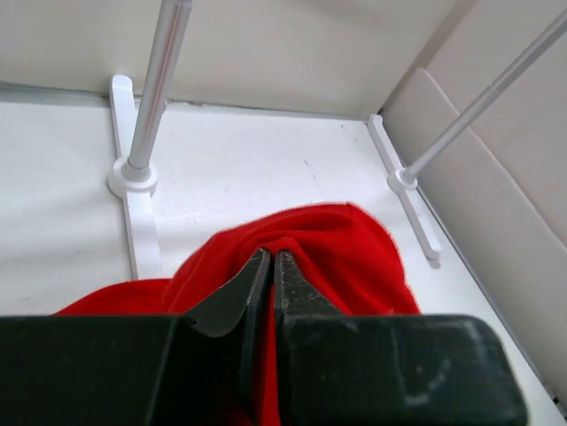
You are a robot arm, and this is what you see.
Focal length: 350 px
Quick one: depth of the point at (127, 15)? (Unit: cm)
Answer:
45.9 cm
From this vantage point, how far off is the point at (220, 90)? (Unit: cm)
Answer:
62.4 cm
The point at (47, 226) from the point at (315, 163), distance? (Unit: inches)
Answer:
17.2 in
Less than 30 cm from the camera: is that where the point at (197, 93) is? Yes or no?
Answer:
no
